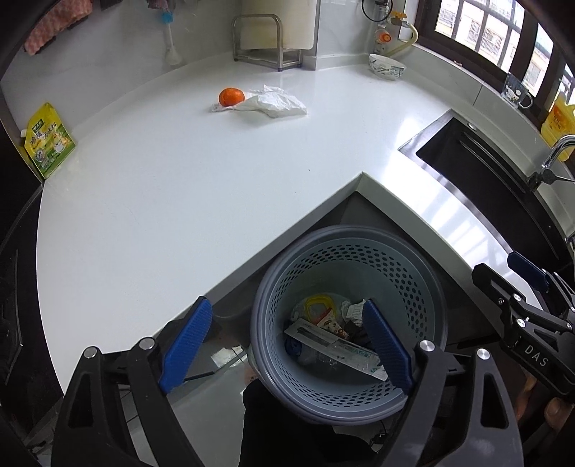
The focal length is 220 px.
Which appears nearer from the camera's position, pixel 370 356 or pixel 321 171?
pixel 321 171

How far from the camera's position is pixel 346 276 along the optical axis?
1.367ft

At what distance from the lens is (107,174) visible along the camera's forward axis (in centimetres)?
25.7

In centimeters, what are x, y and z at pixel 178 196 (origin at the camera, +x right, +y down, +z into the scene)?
(-12.8, -5.2, 23.2)

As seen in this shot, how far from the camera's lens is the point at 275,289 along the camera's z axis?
285 millimetres

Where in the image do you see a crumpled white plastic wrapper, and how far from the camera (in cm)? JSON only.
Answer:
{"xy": [273, 102], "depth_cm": 29.1}

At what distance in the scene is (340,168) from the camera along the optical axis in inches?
10.18

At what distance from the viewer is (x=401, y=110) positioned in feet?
1.192

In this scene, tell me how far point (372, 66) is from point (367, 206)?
50.7 centimetres

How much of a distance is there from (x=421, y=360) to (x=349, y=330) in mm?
390

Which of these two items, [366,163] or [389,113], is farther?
[389,113]

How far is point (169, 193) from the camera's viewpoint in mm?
234

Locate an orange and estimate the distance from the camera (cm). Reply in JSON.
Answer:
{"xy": [232, 97], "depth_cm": 31.4}

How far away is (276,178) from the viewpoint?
0.246 m

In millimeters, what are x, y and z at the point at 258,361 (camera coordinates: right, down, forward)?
(-32, 133, 217)

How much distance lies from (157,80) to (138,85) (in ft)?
0.177

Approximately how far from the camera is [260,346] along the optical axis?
224 millimetres

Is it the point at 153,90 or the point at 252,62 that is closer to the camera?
the point at 153,90

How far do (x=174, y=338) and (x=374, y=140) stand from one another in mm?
344

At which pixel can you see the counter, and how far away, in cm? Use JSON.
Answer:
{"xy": [151, 215], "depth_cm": 21.9}
